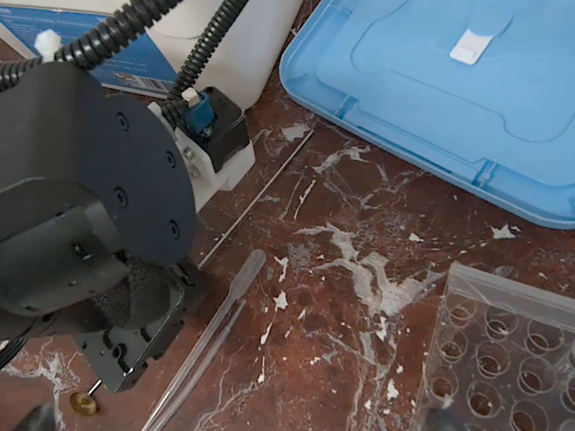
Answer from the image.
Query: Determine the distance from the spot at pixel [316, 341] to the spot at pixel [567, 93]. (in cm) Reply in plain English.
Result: distance from the spot at pixel [316, 341] to the spot at pixel [567, 93] is roughly 22.0 cm
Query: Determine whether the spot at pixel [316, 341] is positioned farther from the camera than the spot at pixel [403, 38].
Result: no
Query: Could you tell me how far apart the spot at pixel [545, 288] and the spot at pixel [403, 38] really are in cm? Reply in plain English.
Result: The vector from the spot at pixel [545, 288] to the spot at pixel [403, 38] has a length of 19.2 cm.
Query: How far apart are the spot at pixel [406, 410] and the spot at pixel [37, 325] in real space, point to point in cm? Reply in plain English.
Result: The direct distance between the spot at pixel [406, 410] and the spot at pixel [37, 325] works out to 20.1 cm.
